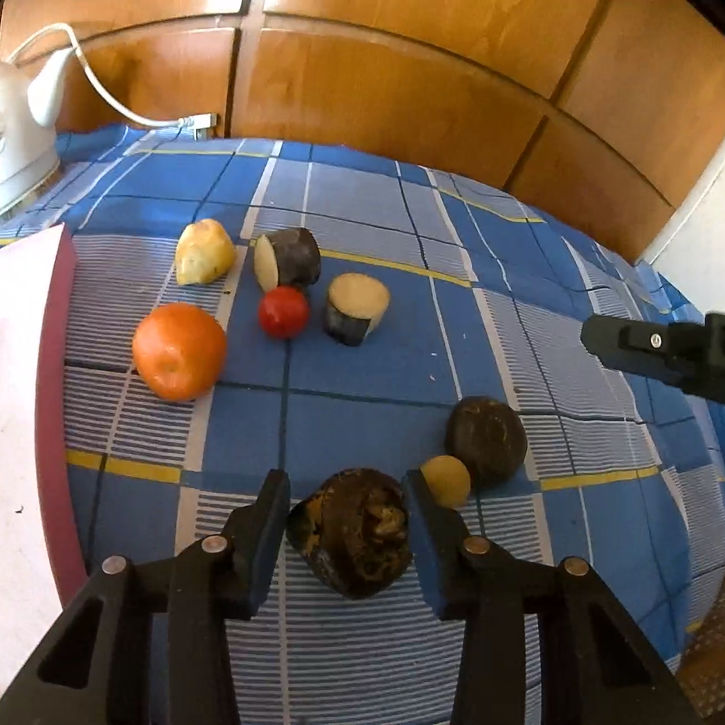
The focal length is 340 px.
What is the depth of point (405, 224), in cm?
26.5
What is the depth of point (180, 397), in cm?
13.2
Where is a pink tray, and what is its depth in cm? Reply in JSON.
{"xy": [50, 391], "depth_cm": 10.7}
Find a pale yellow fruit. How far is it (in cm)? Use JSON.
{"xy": [205, 260], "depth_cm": 16.8}
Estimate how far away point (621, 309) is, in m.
0.271
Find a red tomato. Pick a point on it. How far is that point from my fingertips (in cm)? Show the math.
Where the fingertips would meet: pixel (343, 478), depth ≈ 13.1 cm
Red tomato: pixel (283, 311), depth ≈ 16.3 cm
Forward = object depth − fingertip depth = 16.3 − 13.1 = 3.2 cm
Right of the fingertips ≈ -2.9 cm
Down from the fingertips ≈ -7.2 cm
Total distance = √(forward² + right² + down²) = √(3.2² + (-2.9)² + (-7.2)²) = 8.4 cm
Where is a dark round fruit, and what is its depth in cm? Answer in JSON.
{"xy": [485, 441], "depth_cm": 14.8}
